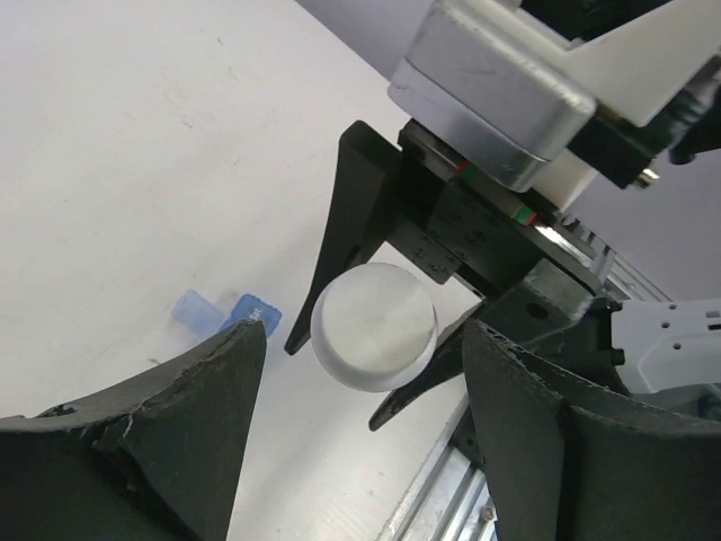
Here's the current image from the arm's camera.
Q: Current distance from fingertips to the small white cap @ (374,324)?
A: 0.6 cm
